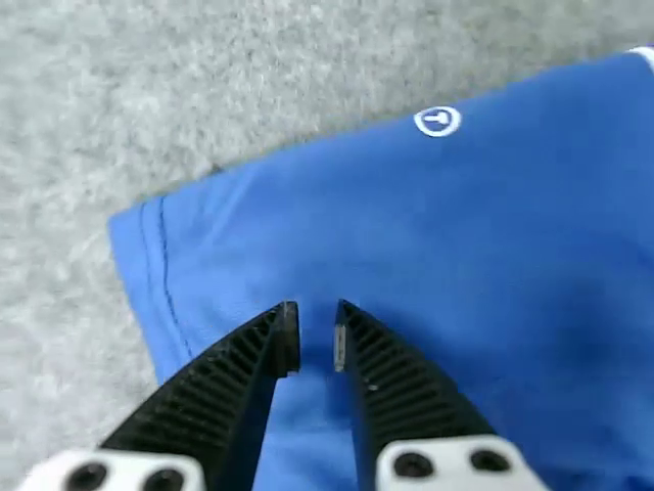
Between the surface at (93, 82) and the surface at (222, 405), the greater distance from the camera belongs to the surface at (93, 82).
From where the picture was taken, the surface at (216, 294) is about 15 centimeters away.
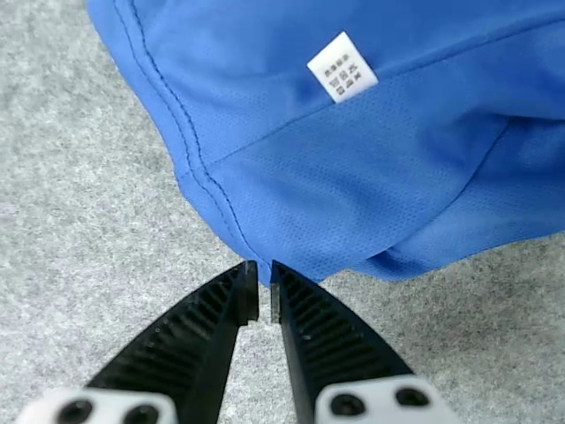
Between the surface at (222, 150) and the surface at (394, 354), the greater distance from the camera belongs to the surface at (222, 150).
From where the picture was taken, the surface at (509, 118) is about 15 centimeters away.
